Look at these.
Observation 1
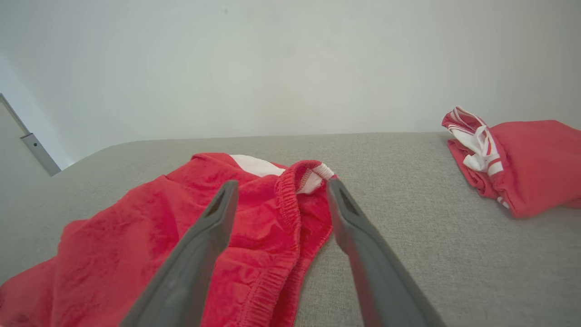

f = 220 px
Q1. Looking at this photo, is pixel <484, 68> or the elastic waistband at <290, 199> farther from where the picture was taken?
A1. pixel <484, 68>

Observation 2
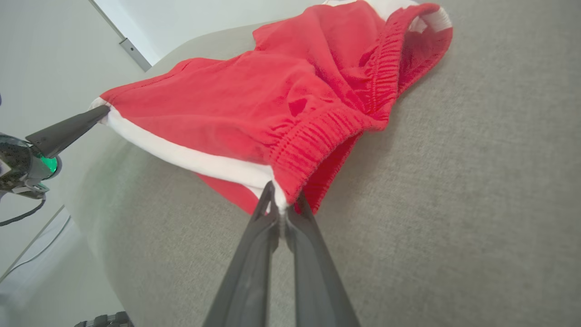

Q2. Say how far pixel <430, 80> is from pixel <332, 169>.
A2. around 11.2 centimetres

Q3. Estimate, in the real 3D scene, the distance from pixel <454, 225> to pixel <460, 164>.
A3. around 3.8 centimetres

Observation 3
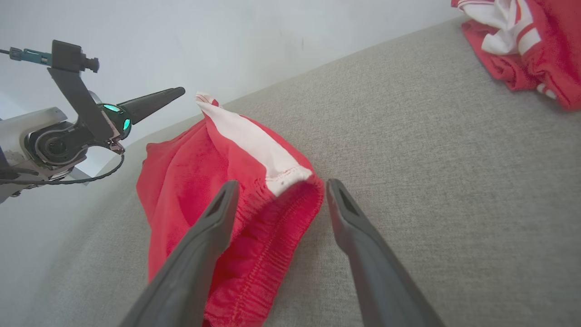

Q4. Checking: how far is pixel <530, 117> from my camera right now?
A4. around 13.1 centimetres

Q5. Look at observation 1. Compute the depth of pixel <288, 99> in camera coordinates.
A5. around 57.6 centimetres

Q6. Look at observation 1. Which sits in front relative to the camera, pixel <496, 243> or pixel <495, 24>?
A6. pixel <496, 243>

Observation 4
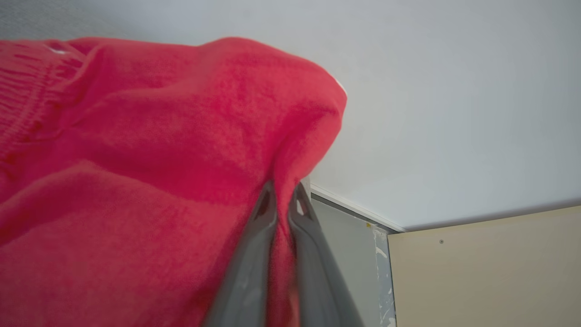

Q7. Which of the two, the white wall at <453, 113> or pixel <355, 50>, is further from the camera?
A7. the white wall at <453, 113>

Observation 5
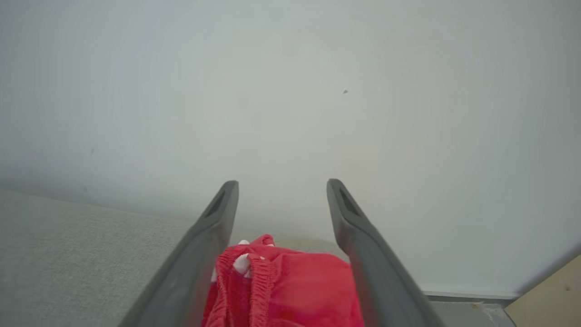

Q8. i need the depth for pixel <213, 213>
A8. around 8.7 centimetres

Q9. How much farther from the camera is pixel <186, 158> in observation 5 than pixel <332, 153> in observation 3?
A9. 20.3 centimetres

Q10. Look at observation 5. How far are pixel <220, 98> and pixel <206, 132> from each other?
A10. around 6.2 centimetres

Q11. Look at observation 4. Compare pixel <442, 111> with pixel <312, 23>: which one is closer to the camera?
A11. pixel <312, 23>

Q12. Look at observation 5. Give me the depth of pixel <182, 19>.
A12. around 28.7 centimetres

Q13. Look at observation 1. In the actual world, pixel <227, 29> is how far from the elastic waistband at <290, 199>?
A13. around 52.5 centimetres

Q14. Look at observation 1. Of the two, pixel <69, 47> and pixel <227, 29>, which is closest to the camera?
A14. pixel <227, 29>

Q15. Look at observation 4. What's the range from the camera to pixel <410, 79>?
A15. around 33.4 centimetres

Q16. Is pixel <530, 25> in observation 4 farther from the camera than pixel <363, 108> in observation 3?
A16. yes

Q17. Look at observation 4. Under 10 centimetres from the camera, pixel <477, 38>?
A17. no

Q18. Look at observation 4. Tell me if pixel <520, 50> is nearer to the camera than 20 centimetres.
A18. no

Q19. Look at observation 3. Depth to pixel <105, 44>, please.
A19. around 55.6 centimetres

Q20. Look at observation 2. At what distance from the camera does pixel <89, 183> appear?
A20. around 31.6 centimetres

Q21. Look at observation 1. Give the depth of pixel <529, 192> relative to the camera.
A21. around 19.4 centimetres

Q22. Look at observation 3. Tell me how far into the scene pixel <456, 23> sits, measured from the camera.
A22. around 25.2 centimetres

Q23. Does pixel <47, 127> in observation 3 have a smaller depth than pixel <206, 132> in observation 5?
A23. yes

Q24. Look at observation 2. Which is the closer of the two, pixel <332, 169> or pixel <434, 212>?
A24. pixel <434, 212>

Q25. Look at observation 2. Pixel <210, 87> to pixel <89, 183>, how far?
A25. around 24.2 centimetres

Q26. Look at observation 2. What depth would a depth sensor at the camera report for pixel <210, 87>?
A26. around 24.8 centimetres

